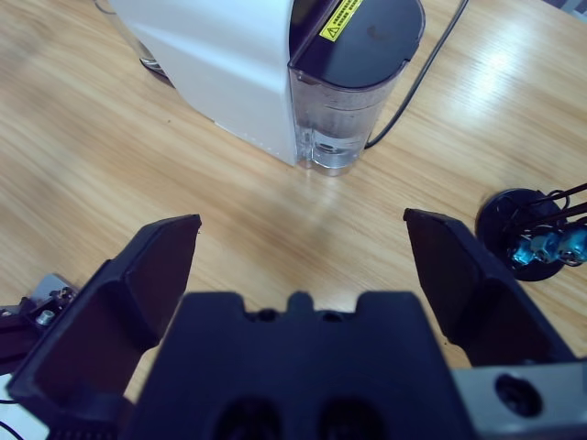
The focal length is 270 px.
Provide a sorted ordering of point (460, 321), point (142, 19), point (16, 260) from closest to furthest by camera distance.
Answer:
point (460, 321) → point (142, 19) → point (16, 260)

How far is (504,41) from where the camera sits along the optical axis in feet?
1.22

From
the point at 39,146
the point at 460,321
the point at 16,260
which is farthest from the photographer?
the point at 39,146

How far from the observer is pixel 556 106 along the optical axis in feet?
1.16

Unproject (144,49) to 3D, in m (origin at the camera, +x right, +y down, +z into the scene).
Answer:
(-0.193, -0.226, 0.332)

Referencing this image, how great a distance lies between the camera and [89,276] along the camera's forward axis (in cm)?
33.3

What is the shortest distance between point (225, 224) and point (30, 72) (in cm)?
39.4

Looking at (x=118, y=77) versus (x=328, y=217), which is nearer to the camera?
(x=328, y=217)

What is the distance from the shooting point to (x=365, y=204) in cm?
33.9

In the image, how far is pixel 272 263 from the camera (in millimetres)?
330

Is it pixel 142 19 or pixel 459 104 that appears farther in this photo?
pixel 459 104

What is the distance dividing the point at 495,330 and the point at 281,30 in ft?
0.62

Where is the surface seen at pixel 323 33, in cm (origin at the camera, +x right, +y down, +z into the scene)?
(1.6, -13.9, 19.0)

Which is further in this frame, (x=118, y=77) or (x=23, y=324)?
(x=118, y=77)

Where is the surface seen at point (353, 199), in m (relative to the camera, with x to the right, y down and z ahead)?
(0.066, -0.041, 0.341)

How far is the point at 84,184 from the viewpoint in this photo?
1.167 ft

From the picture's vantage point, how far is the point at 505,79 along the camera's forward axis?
362mm

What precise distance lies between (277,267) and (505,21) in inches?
18.73

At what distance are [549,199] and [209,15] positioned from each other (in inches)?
14.67

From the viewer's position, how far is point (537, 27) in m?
0.37

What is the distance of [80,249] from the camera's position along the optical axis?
1.116 ft

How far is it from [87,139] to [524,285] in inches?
23.03

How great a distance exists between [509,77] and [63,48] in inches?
25.49
